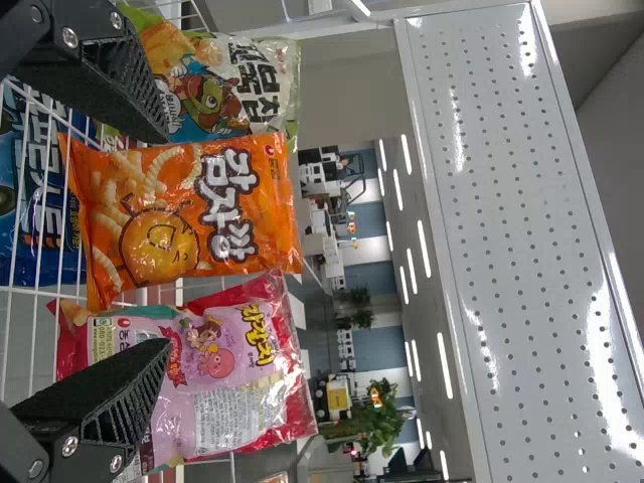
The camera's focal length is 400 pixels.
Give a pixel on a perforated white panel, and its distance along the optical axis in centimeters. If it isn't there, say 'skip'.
<503, 201>, 44.6 cm
